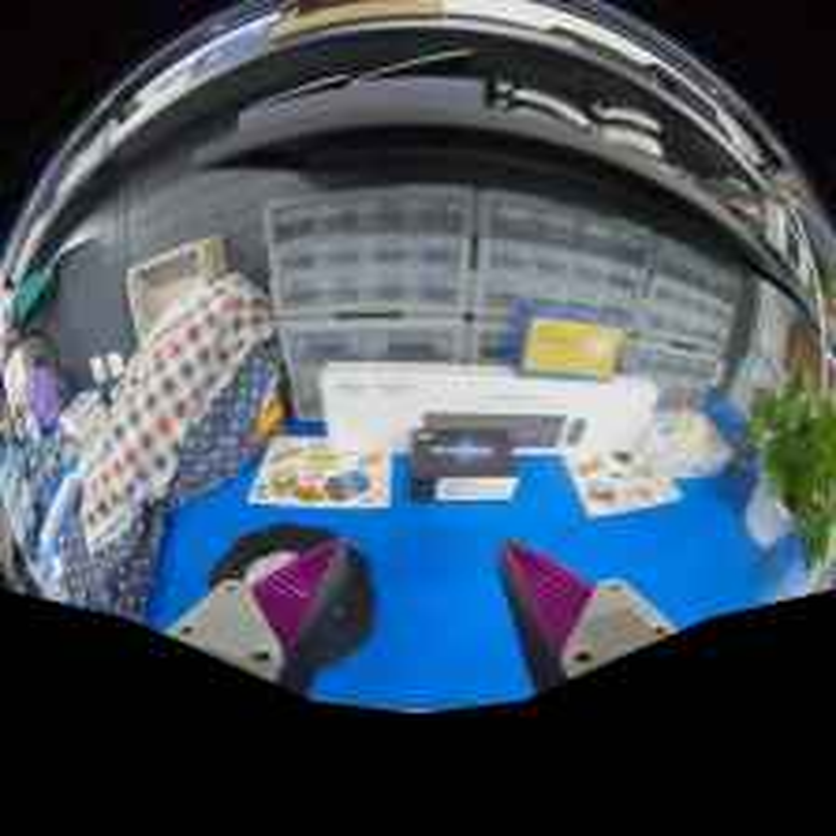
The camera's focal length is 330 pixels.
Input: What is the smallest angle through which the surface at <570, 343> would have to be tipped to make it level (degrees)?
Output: 89
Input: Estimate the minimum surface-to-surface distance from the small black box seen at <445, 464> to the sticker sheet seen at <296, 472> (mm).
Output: 30
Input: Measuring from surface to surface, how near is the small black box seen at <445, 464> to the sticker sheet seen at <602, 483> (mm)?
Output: 111
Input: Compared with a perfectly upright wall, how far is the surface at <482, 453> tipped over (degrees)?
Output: 87
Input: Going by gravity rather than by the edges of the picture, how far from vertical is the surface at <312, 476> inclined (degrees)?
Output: 89
